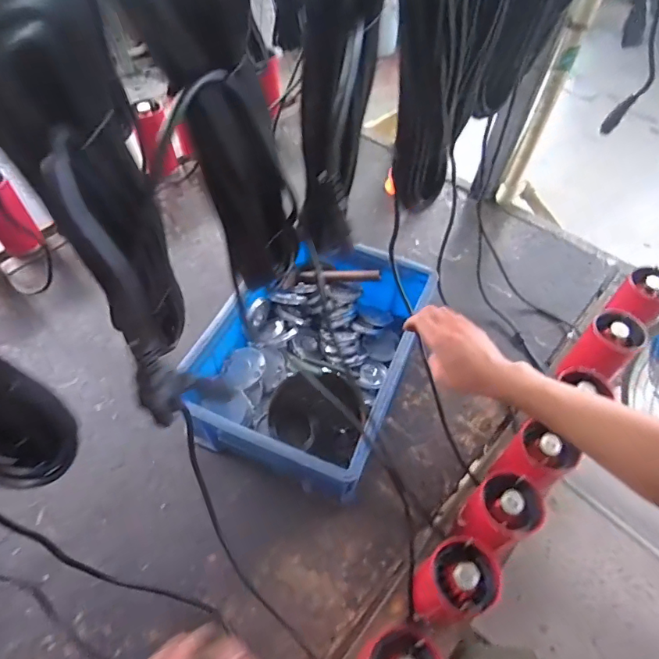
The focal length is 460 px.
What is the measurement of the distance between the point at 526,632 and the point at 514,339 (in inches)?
37.68

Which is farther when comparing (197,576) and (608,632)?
(608,632)

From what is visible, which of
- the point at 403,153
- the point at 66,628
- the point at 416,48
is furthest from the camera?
the point at 66,628

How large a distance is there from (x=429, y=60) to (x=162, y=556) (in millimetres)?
706

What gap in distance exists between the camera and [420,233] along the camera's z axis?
1.106 metres

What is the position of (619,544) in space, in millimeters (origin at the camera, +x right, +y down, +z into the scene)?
(903, 669, 1436)

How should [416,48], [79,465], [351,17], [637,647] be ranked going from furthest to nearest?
[637,647] → [79,465] → [416,48] → [351,17]

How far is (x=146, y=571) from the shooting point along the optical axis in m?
0.647

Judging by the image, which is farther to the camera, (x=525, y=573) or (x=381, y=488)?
(x=525, y=573)

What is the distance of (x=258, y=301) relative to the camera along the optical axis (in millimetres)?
791

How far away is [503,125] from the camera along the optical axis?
3.352ft

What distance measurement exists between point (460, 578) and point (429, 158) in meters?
0.471

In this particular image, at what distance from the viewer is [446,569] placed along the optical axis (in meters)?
0.538

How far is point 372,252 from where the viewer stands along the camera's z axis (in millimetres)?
817

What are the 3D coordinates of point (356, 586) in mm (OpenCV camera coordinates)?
(38, 364, 652)

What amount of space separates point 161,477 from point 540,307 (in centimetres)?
78.3

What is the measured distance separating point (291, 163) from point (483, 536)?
469 millimetres

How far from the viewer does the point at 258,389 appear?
2.472 feet

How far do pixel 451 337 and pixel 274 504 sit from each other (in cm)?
36.6

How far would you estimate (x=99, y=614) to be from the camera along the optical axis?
2.050 feet

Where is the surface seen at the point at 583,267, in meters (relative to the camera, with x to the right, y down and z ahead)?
(0.572, -0.140, 1.039)

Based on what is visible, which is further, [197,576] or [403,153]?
[197,576]

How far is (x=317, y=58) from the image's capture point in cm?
36.5
